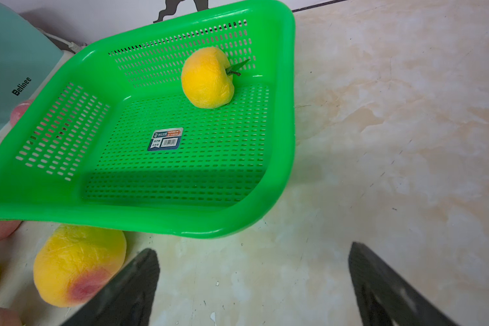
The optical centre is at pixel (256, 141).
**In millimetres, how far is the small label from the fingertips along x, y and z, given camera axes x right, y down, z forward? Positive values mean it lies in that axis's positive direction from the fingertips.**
(-134, -48, 239)

